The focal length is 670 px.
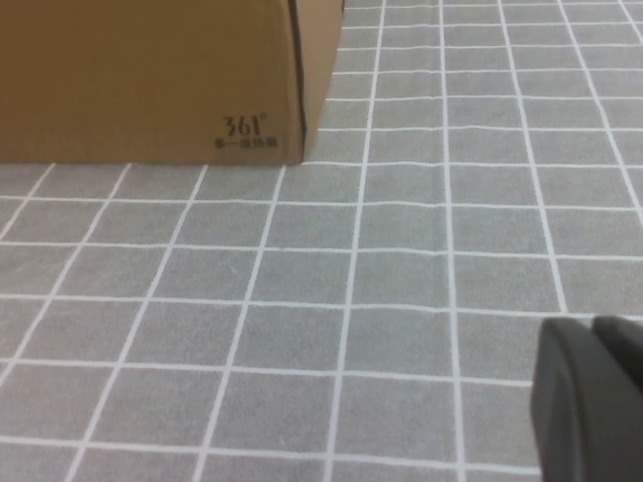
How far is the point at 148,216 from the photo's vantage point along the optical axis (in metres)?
0.37

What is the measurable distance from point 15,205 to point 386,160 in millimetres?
216

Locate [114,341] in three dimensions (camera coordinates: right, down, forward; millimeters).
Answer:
(-93, 45, 304)

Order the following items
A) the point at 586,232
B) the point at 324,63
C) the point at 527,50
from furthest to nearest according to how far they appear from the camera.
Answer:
1. the point at 527,50
2. the point at 324,63
3. the point at 586,232

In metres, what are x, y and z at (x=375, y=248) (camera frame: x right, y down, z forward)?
(0.027, 0.004, 0.341)

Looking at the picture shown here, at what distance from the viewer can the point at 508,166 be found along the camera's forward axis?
38.9 centimetres

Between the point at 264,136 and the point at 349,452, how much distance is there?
202mm

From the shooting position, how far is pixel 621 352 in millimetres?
98

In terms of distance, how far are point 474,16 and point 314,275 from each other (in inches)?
12.87

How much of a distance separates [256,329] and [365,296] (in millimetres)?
53

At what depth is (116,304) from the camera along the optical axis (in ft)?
1.06

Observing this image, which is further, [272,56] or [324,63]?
[324,63]

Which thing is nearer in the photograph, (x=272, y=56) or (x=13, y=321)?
(x=13, y=321)

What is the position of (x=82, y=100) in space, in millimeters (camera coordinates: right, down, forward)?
(-137, -81, 390)

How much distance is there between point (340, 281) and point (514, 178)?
0.414 feet

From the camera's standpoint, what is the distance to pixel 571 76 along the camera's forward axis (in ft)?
1.52

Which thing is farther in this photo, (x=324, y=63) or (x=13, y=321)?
(x=324, y=63)

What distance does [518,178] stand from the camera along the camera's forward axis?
1.243 ft

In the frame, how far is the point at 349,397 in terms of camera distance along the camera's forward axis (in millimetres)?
272

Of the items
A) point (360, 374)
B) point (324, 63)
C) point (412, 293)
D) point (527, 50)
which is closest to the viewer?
point (360, 374)

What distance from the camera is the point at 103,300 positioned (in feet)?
1.07

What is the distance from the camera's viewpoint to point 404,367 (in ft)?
0.93

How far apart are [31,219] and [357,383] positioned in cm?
21.5
